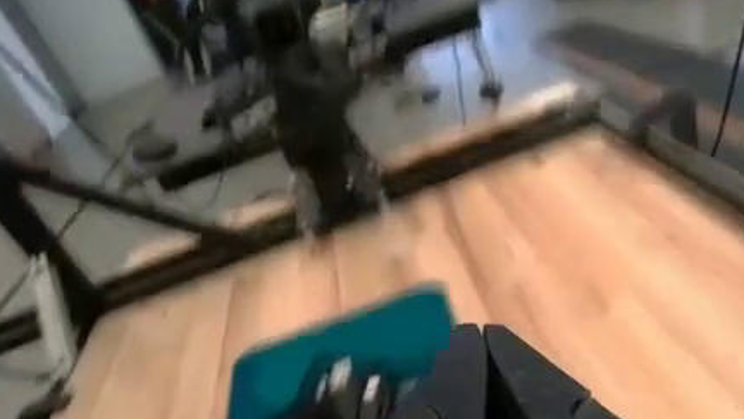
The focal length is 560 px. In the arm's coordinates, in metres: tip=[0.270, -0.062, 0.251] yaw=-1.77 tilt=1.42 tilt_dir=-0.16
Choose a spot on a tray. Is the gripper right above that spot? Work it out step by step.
Tray: at (400, 319)
Where the gripper would land: below the picture
Gap right in the picture: about -0.090 m
Gap up in the picture: about 0.277 m
Picture right, in the arm's axes = (cos(yaw), sin(yaw)) = (cos(-1.77), sin(-1.77)) = (-0.198, -0.980)
Picture up, in the arm's axes = (-sin(yaw), cos(yaw)) = (0.980, -0.198)
Move = gap right * picture right + gap up * picture up = -0.090 * (-0.198, -0.980) + 0.277 * (0.980, -0.198) = (0.289, 0.033) m
Goal = tip + move = (0.270, -0.062) + (0.289, 0.033) = (0.559, -0.029) m
Distance to move = sqrt(0.289^2 + 0.033^2) = 0.291 m
Lined up (within 0.02 m)? 0.291 >= 0.02, so no
